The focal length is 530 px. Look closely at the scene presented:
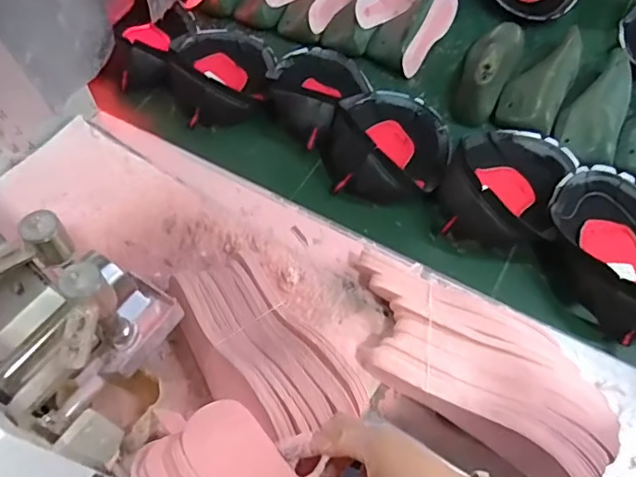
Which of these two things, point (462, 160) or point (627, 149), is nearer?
point (462, 160)

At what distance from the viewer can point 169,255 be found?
678 mm

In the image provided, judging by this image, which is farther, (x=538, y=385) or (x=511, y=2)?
(x=511, y=2)

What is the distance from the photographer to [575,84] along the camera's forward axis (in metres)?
0.915

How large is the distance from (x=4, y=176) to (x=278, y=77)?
40.4 centimetres

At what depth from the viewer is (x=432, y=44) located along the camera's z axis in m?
0.941

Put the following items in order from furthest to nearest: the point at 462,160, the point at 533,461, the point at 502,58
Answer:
the point at 502,58
the point at 462,160
the point at 533,461

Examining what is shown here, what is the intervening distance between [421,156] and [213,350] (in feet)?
1.428

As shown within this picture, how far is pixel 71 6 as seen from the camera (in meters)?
0.694

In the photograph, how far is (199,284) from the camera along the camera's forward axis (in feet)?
1.964

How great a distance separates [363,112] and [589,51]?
479 millimetres

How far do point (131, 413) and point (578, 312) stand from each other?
1.749ft

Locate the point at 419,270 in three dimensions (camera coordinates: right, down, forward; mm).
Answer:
(129, 40, 673)

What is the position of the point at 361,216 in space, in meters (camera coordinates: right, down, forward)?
(0.063, -0.031, 0.751)

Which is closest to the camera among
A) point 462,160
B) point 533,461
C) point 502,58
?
point 533,461

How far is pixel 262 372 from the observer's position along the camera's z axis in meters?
0.522

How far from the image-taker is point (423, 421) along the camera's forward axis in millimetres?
581

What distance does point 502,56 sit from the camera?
77.9 cm

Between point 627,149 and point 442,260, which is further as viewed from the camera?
point 627,149

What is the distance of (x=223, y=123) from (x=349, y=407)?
0.513 m

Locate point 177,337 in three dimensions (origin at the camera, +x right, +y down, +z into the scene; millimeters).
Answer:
(-160, 114, 622)

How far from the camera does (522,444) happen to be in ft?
1.641

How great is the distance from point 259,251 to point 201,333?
14.3 centimetres
